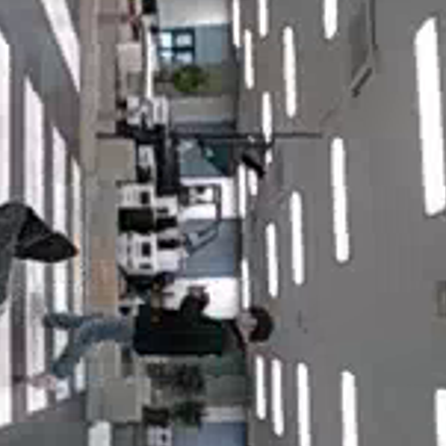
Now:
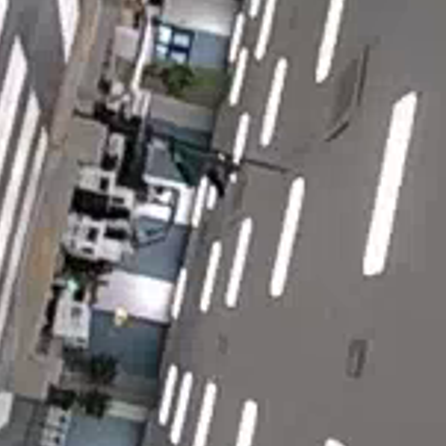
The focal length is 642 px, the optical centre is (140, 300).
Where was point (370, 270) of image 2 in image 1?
[434, 207]
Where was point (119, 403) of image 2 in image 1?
[214, 408]
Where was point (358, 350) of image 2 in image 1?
[445, 290]
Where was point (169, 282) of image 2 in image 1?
[233, 276]
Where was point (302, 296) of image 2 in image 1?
[370, 253]
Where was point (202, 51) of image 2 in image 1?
[206, 45]
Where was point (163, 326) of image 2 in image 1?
[238, 321]
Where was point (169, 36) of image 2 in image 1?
[171, 40]
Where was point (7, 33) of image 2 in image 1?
[16, 78]
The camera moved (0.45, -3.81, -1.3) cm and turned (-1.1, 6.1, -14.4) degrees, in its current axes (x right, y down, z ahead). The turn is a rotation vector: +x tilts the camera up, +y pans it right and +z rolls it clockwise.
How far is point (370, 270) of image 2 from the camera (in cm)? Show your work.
Same point in image 1: (434, 207)
Lens distortion: small
With the camera's turn undone = (434, 207) rotated by (1.1, -6.1, 14.4) degrees = (371, 263)
Shift in y = 263 - 270 = -7 px, too small to triangulate
Depth by eye ~ 425.8 cm
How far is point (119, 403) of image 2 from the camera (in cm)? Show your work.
Same point in image 1: (214, 408)
Lens distortion: small
With the camera's turn undone = (214, 408) rotated by (1.1, -6.1, 14.4) degrees = (119, 401)
Shift in y = 401 - 403 = -2 px, too small to triangulate
Depth by eye ~ 1192.0 cm
